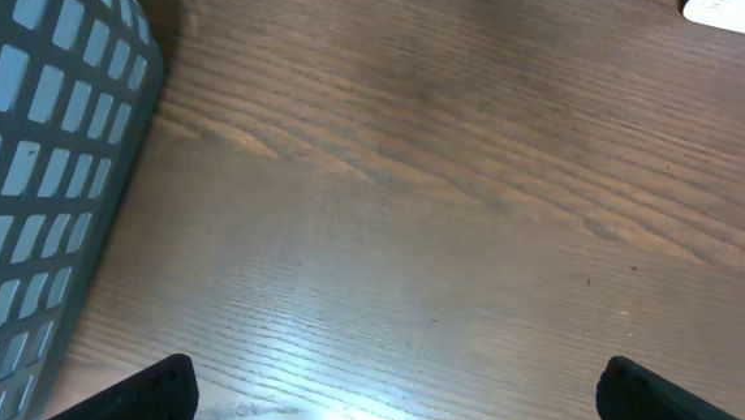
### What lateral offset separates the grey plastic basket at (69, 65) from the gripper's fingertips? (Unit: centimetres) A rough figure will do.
left by 16 cm

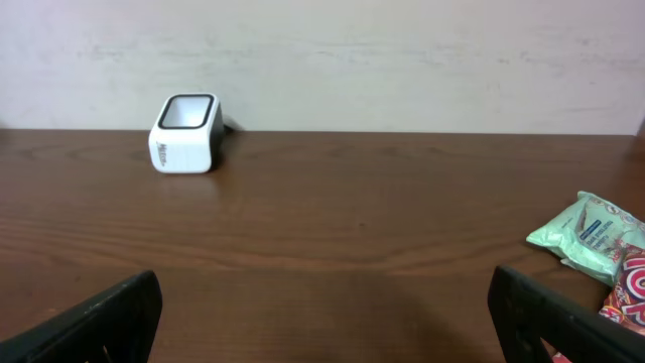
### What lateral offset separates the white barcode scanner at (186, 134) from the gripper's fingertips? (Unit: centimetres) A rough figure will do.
left by 19 cm

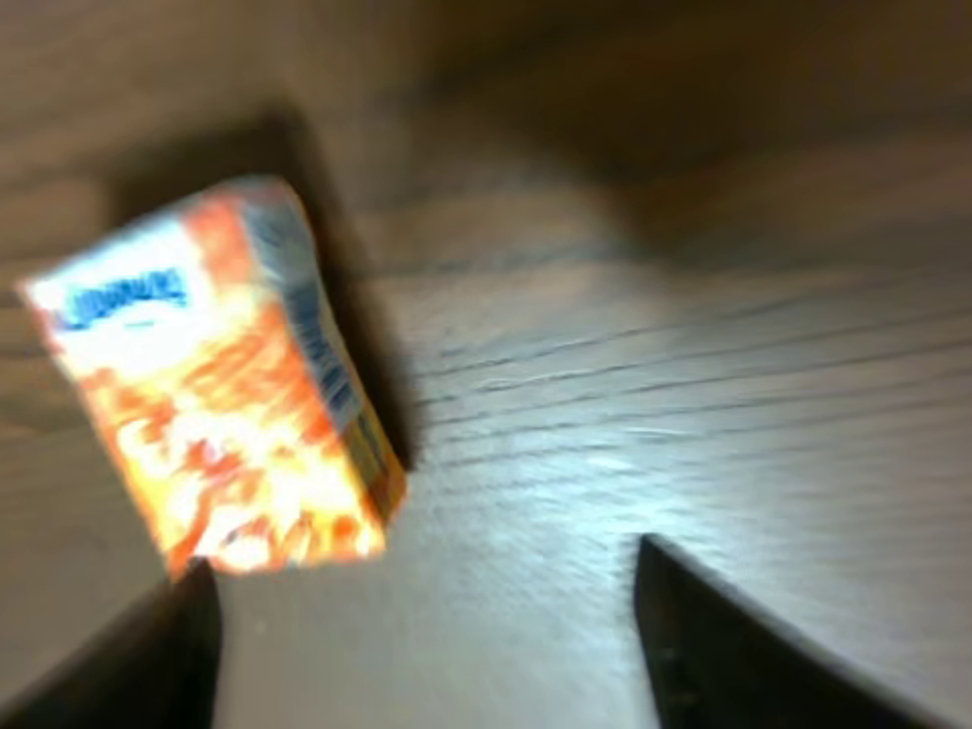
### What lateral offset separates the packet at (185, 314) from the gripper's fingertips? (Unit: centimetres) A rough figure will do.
left by 4 cm

